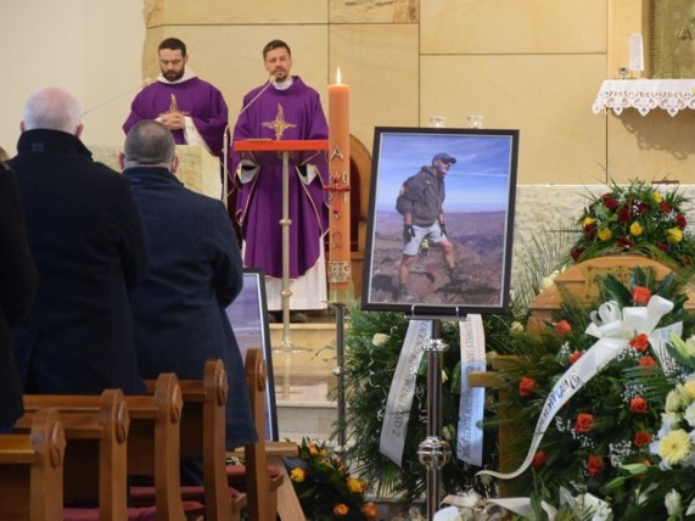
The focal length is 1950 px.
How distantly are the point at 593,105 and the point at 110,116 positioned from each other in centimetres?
395

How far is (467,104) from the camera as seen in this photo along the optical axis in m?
16.0

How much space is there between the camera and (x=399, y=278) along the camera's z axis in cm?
589

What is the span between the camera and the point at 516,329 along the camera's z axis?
676cm

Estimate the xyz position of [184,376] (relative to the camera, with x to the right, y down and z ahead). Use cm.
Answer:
(-54, 39, 648)

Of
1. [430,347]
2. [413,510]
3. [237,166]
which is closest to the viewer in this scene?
[430,347]

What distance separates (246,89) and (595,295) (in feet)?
35.4

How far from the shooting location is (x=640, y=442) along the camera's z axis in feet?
12.0

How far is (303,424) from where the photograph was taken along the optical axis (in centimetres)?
945

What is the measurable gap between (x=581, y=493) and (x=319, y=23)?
12.4 meters

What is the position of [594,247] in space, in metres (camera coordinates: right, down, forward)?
(1.00, -0.05, 7.84)

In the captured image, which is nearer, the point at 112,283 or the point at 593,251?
the point at 112,283

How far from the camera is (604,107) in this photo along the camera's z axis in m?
15.3

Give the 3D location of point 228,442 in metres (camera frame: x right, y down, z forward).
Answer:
(-0.39, 0.60, 6.42)

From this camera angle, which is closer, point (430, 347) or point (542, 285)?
point (430, 347)

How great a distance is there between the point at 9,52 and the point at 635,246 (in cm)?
915

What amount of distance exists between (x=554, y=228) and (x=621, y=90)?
6.25 metres

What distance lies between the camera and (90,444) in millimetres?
4932

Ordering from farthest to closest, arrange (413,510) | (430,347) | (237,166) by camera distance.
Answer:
(237,166)
(413,510)
(430,347)

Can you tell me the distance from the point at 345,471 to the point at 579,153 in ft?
29.0

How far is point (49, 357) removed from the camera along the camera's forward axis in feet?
18.7

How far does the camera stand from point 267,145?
1147cm

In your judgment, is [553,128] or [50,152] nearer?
[50,152]
